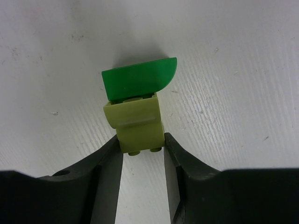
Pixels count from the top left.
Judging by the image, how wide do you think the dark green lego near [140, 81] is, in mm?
21 millimetres
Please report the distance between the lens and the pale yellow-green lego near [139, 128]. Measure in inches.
4.9 inches
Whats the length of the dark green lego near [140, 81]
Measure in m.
0.046 metres
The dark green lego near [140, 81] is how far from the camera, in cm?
11.9 centimetres
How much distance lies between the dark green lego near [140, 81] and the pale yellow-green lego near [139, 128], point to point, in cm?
3.1 centimetres
